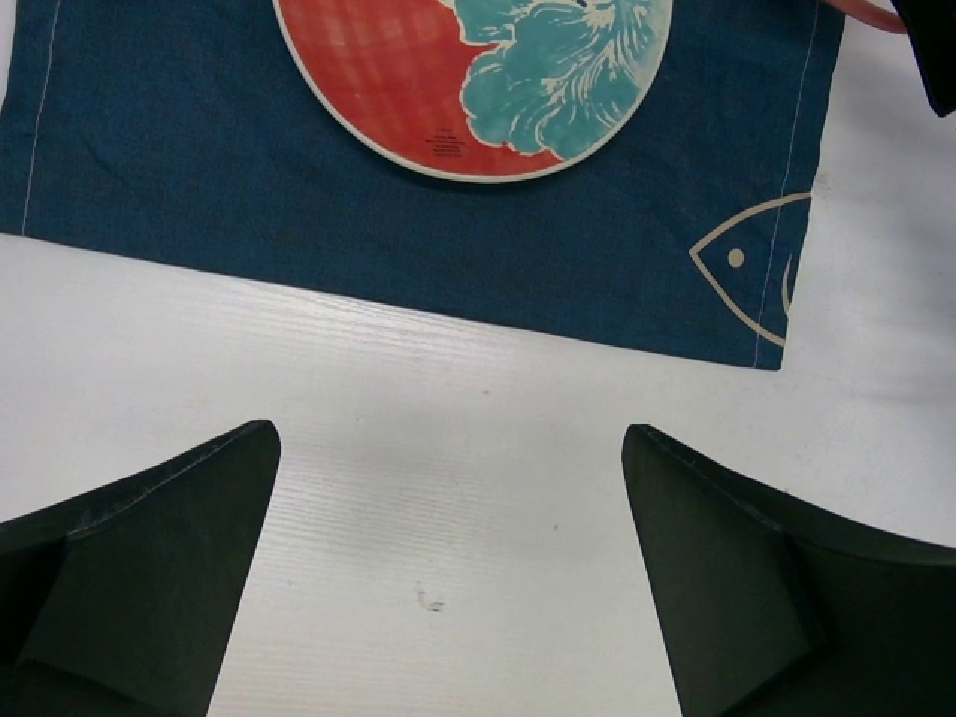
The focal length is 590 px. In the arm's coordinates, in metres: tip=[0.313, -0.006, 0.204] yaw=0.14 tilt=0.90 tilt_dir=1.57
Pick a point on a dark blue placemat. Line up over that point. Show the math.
Dark blue placemat: at (168, 135)
Going straight down, the gripper lands at: (406, 397)
Error right in the image ~ -0.128 m
Error up in the image ~ 0.139 m
Image right, in the arm's axes = (cos(yaw), sin(yaw)) = (cos(0.14), sin(0.14)) = (0.990, 0.140)
Image up, in the arm's axes = (-sin(yaw), cos(yaw)) = (-0.140, 0.990)
Move = error right * image right + error up * image up = -0.128 * (0.990, 0.140) + 0.139 * (-0.140, 0.990) = (-0.146, 0.120) m
Goal = tip + move = (0.313, -0.006) + (-0.146, 0.120) = (0.167, 0.114) m
Distance to move = sqrt((-0.146)**2 + 0.120**2) = 0.189 m
Lined up before moving (within 0.02 m)? 0.189 >= 0.02, so no
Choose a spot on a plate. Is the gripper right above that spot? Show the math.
Plate: at (469, 90)
Going straight down, the gripper lands at: (406, 397)
Error right in the image ~ 0.032 m
Error up in the image ~ 0.170 m
Image right, in the arm's axes = (cos(yaw), sin(yaw)) = (cos(0.14), sin(0.14)) = (0.990, 0.140)
Image up, in the arm's axes = (-sin(yaw), cos(yaw)) = (-0.140, 0.990)
Move = error right * image right + error up * image up = 0.032 * (0.990, 0.140) + 0.170 * (-0.140, 0.990) = (0.008, 0.173) m
Goal = tip + move = (0.313, -0.006) + (0.008, 0.173) = (0.321, 0.167) m
Distance to move = sqrt(0.008**2 + 0.173**2) = 0.173 m
Lined up (within 0.02 m)? 0.173 >= 0.02, so no
